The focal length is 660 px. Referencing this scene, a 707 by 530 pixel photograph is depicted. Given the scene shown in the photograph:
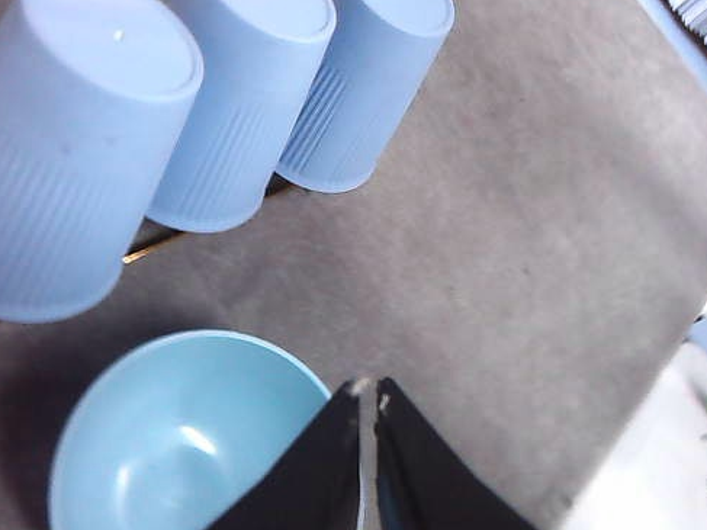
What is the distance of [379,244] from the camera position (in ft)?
1.402

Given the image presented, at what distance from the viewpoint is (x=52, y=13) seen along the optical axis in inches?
7.62

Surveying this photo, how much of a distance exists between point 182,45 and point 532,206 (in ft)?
1.219

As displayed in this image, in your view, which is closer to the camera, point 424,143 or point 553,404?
point 553,404

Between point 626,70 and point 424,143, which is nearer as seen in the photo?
point 424,143

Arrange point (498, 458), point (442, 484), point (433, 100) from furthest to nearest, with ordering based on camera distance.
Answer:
point (433, 100), point (498, 458), point (442, 484)

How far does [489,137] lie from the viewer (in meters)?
0.544

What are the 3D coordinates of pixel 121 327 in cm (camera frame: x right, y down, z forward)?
(-11.1, 3.0, 32.0)

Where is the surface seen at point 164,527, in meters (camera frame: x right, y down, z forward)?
(-0.078, 0.109, 0.280)

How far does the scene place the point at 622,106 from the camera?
0.690m

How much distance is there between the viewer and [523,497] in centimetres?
39.6

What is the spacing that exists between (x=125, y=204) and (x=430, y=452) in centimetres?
17.3

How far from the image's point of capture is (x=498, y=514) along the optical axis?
3.08 inches

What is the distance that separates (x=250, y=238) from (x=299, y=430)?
12.5cm

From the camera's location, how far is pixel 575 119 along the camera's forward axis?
629 mm

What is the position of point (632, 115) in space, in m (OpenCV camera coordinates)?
(0.297, -0.160, 0.694)

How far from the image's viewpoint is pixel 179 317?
0.336 m

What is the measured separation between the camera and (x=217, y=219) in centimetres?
31.1

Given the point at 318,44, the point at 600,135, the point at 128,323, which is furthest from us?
the point at 600,135

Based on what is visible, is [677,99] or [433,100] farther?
[677,99]

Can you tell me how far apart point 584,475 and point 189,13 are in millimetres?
361

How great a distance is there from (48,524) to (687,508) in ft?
1.339

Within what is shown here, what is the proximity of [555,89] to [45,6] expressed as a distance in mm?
535
